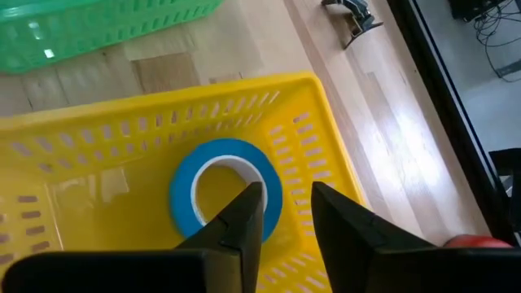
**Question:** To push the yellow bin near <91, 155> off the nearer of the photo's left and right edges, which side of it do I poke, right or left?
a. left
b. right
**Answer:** b

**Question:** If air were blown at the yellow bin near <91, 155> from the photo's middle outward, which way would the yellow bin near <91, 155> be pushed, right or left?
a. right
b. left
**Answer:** b

